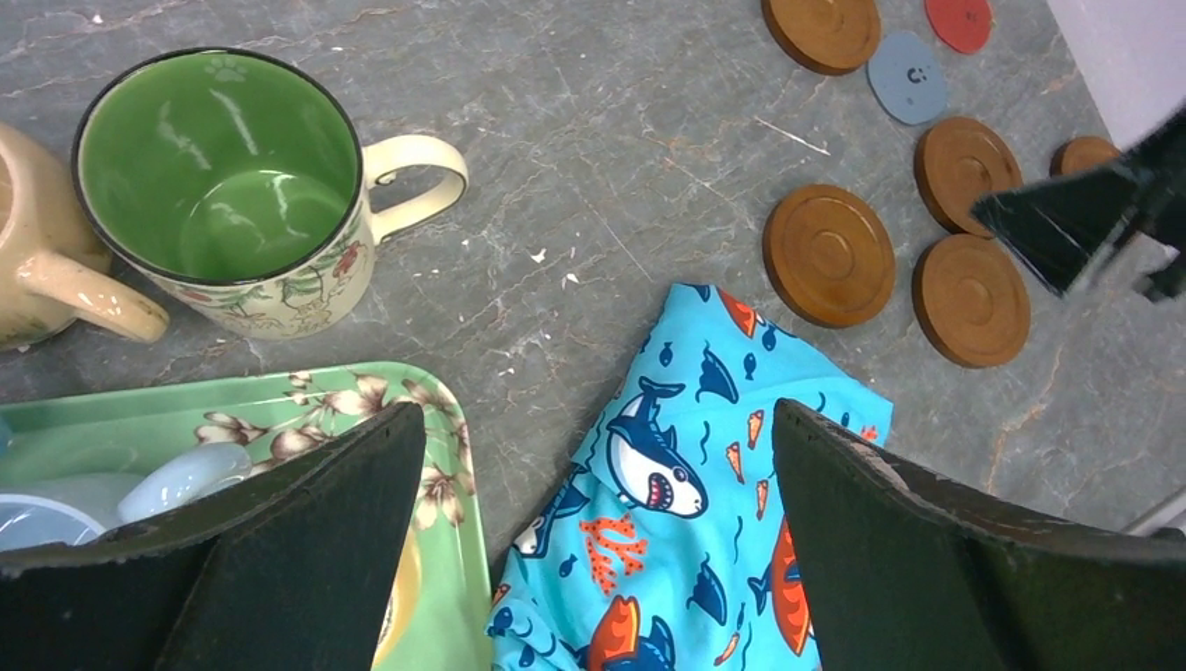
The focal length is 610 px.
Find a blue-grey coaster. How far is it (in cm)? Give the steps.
Pixel: (908, 83)
Edge pixels: (885, 37), (927, 120)
Apparent size = sqrt((927 - 885)^2 + (120 - 37)^2) = 93 px
True size ≈ 8.2 cm
Depth = focal length * true size / apparent size = 610 * 8.2 / 93 = 53.8 cm
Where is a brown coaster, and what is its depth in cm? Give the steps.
Pixel: (825, 241)
Edge pixels: (796, 192), (861, 322)
Apparent size = sqrt((861 - 796)^2 + (322 - 192)^2) = 145 px
True size ≈ 10.6 cm
Depth = focal length * true size / apparent size = 610 * 10.6 / 145 = 44.6 cm
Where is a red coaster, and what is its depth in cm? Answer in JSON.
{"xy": [961, 31], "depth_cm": 55.4}
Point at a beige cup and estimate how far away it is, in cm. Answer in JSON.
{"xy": [59, 290], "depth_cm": 23.9}
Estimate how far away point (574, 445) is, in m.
0.367
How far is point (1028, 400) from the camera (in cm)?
48.7
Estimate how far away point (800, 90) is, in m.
0.479
